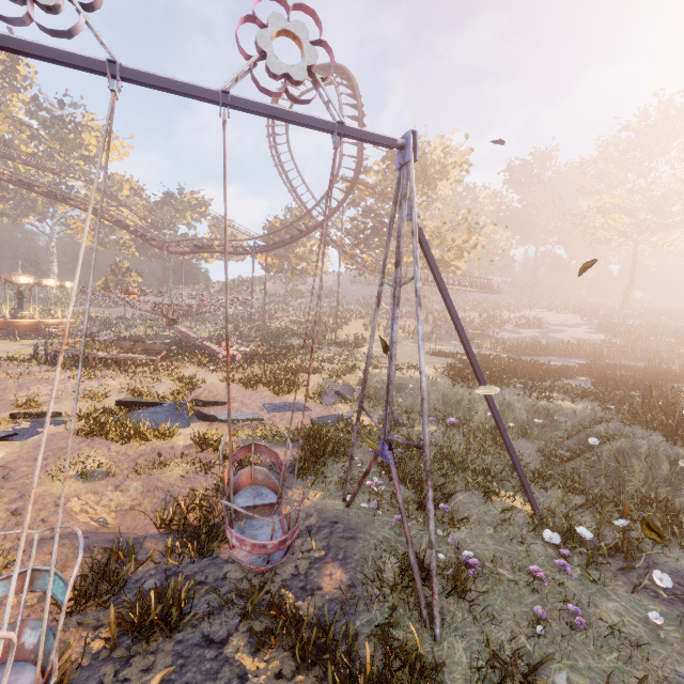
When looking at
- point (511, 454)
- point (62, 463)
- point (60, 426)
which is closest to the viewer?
point (511, 454)

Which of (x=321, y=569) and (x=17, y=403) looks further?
(x=17, y=403)

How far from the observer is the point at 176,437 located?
9500 millimetres

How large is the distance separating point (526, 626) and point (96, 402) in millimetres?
13647

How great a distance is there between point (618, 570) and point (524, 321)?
45731mm

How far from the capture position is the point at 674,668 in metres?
3.80

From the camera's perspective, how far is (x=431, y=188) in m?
34.5

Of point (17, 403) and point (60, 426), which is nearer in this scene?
point (60, 426)

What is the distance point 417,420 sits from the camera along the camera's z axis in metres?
12.4

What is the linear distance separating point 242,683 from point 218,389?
457 inches

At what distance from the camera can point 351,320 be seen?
154 ft

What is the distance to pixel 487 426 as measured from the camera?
1123 cm

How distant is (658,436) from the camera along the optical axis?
28.4 ft

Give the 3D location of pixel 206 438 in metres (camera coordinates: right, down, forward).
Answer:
(-3.56, 2.55, 9.00)

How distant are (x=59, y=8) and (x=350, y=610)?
7.51 metres

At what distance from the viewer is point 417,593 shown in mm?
4590

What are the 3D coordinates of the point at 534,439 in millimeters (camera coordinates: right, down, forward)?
(6359, 3223, 11273)

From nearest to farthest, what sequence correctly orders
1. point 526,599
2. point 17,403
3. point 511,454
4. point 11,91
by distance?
point 526,599, point 511,454, point 17,403, point 11,91

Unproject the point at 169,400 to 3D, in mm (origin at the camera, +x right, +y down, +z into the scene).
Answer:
(-6525, 2202, 12930)

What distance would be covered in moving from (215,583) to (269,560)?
853 mm

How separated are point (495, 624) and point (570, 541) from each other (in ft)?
9.18

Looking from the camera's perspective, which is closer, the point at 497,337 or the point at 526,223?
the point at 497,337

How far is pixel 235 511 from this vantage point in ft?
19.4
